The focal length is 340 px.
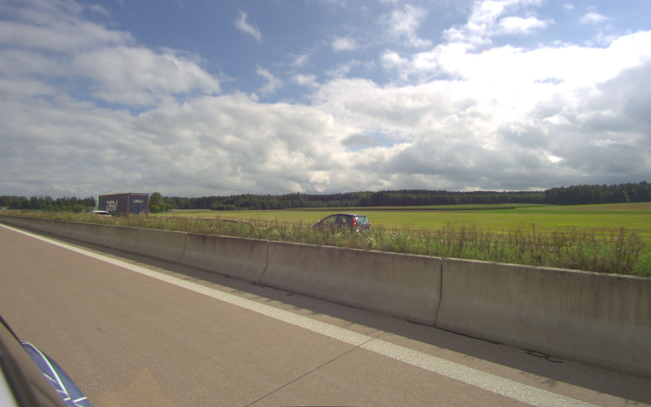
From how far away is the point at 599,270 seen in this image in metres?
3.32

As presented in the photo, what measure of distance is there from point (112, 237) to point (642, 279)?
48.7 ft

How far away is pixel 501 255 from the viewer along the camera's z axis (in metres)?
4.15

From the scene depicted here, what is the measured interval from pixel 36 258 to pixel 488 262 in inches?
496

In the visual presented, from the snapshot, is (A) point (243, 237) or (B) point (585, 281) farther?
(A) point (243, 237)

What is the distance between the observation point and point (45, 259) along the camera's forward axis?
34.3 feet

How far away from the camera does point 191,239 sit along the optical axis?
8635 millimetres

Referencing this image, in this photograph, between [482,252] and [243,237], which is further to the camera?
[243,237]

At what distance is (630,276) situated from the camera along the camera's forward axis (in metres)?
3.08

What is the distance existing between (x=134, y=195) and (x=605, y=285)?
1896 inches

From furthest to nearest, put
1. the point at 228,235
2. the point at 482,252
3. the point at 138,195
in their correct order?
the point at 138,195, the point at 228,235, the point at 482,252

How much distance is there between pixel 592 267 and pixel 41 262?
12738 mm

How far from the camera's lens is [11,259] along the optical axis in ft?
33.6

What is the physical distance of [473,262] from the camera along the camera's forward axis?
3997 mm

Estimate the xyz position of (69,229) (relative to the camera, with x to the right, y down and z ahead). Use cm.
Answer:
(-1333, 142, 1795)

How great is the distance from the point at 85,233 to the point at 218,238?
1142cm

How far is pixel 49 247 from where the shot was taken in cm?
1342

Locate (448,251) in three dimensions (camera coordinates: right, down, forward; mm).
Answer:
(1700, 633, 4508)

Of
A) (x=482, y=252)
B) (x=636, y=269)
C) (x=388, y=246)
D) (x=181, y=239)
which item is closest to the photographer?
(x=636, y=269)

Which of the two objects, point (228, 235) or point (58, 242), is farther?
point (58, 242)

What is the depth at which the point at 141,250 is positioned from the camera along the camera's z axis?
1070 cm

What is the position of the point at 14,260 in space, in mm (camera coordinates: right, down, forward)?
(-9094, 1695, 10062)

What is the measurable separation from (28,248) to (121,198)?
121 ft
